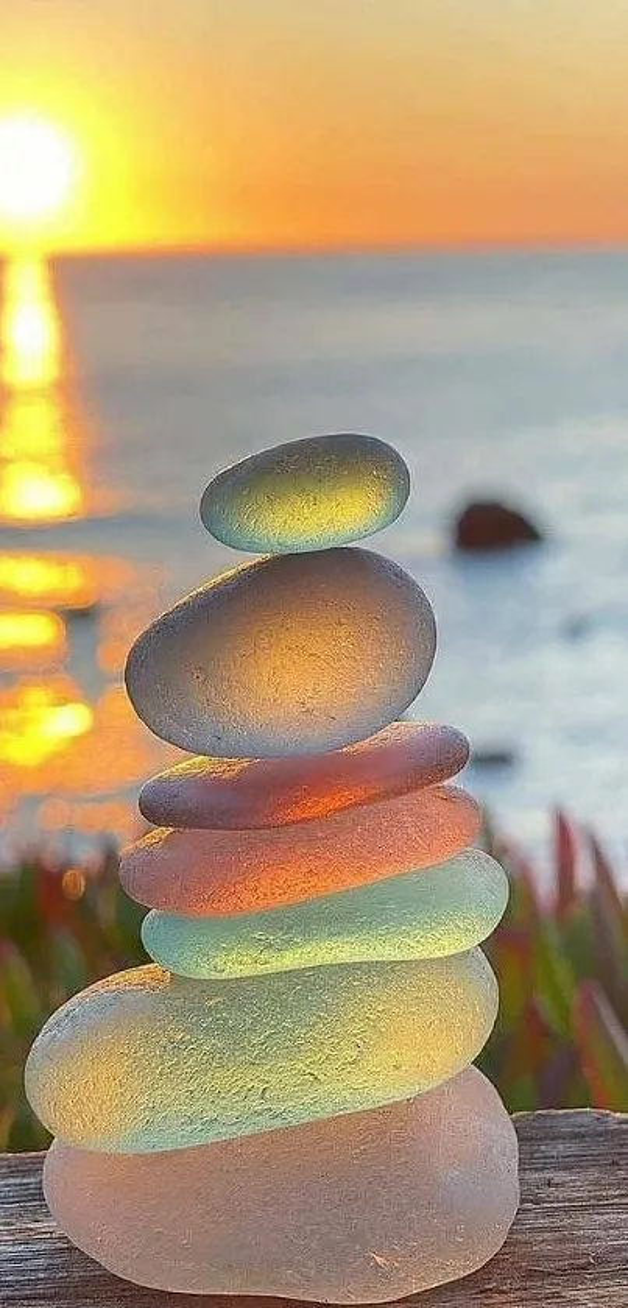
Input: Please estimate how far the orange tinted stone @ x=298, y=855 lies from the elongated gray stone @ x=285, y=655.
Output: Straight line: 1.7 cm.
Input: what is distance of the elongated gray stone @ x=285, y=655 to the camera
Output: About 21.3 cm from the camera.
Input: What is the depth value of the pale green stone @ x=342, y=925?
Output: That's 21.6 cm.
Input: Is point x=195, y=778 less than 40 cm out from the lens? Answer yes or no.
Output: Yes.
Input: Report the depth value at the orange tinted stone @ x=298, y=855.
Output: It's 21.6 cm away.
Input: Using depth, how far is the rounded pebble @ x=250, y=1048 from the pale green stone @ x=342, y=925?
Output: Straight line: 1.3 cm.
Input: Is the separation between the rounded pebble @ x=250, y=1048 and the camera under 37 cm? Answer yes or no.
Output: Yes.
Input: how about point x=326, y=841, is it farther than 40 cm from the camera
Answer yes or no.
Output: No.
